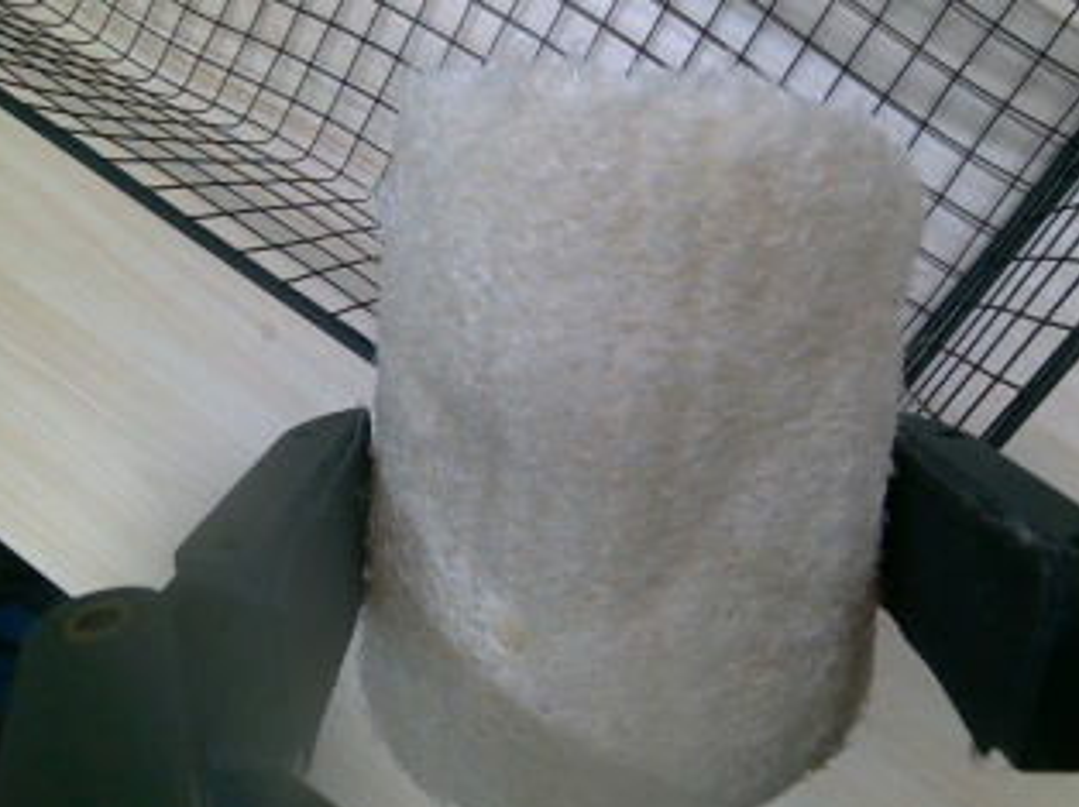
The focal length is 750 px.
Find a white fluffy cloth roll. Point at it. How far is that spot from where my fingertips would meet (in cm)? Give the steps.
Where the fingertips would meet: at (607, 455), depth: about 11.2 cm
White fluffy cloth roll: at (654, 224), depth: about 6.1 cm
Forward = object depth - fingertip depth = 6.1 - 11.2 = -5.1 cm
Right of the fingertips: about 0.0 cm
Down from the fingertips: about -2.2 cm
Distance = sqrt(forward^2 + right^2 + down^2) = sqrt((-5.1)^2 + 0.0^2 + (-2.2)^2) = 5.6 cm
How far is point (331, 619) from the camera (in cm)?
8.0
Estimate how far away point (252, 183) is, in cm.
25.2
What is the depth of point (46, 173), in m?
0.276
